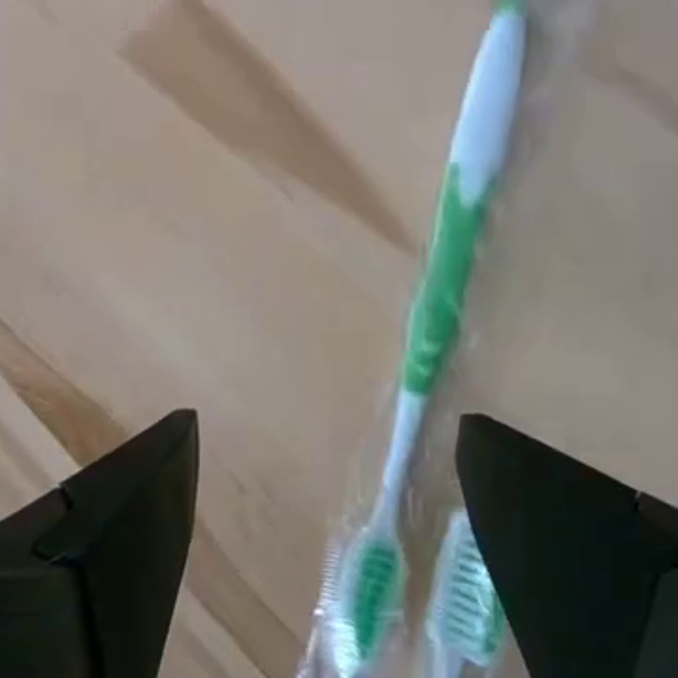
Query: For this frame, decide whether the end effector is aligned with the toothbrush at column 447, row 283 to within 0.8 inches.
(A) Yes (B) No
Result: B
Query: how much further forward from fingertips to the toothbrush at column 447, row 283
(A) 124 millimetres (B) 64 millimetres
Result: B
